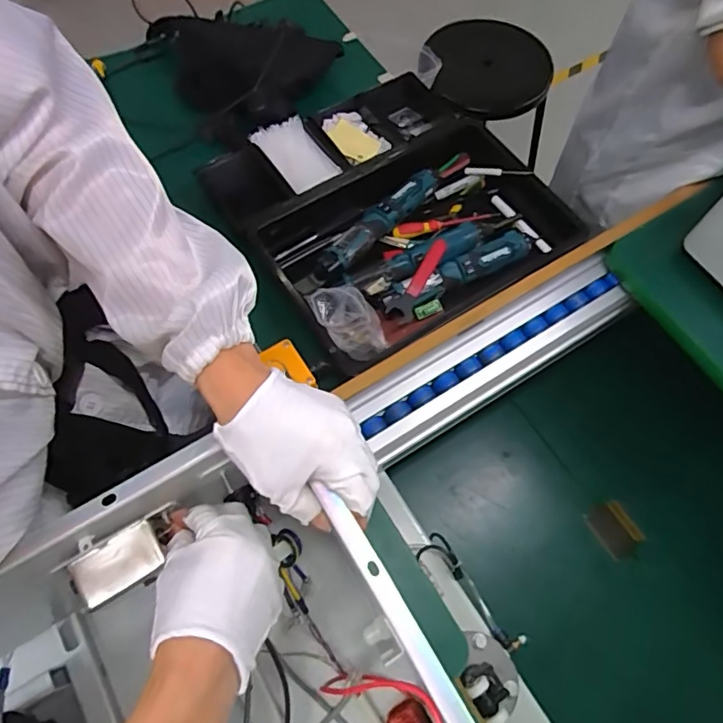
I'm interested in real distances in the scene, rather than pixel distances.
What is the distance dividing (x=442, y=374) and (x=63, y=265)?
444 mm

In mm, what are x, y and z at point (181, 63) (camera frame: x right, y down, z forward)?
(-328, -543, 974)

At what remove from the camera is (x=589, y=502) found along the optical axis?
970mm

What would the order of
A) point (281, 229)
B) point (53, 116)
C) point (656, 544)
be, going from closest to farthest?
point (53, 116), point (281, 229), point (656, 544)

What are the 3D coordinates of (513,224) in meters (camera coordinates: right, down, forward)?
(0.242, -0.220, 0.855)

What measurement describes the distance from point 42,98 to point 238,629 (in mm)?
351

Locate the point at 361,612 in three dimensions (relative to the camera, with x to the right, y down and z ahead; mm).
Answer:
(0, 249, 530)

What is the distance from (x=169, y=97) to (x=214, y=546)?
35.11 inches

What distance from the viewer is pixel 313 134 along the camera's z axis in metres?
0.878

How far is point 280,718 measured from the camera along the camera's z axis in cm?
48.8

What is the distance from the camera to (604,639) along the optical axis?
0.910 m

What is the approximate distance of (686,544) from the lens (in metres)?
0.916

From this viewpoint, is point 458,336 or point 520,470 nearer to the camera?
point 458,336

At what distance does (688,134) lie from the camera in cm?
74.2

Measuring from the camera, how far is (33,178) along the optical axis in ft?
1.144

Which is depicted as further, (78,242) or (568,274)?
(568,274)

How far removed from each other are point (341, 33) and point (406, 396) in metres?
0.804

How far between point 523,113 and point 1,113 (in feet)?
3.834

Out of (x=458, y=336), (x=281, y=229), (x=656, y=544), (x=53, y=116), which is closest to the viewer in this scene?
(x=53, y=116)

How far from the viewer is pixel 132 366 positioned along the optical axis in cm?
53.4

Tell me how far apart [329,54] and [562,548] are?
3.238ft

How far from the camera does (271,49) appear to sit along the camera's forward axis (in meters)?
0.944
